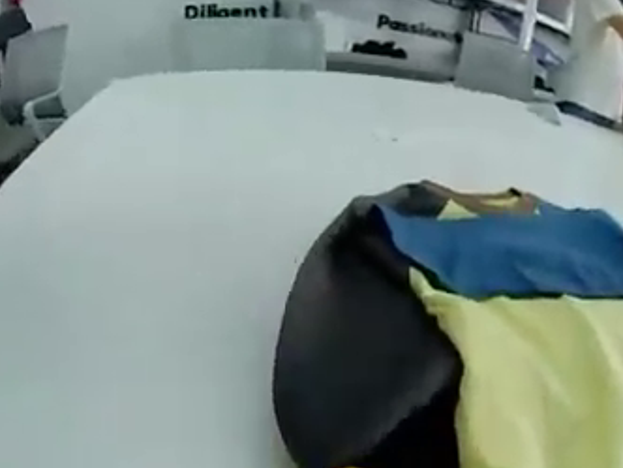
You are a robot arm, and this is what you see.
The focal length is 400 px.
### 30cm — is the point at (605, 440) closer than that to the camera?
Yes

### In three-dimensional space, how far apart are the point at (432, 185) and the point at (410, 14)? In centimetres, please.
Approx. 274.0cm

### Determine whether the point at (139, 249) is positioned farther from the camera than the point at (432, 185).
No

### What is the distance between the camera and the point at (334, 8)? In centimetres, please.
Approx. 239.2cm

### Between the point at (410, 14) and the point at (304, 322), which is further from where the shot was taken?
The point at (410, 14)

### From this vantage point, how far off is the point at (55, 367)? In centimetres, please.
Approx. 17.1cm

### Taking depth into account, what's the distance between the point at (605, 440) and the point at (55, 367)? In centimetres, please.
Approx. 29.5cm

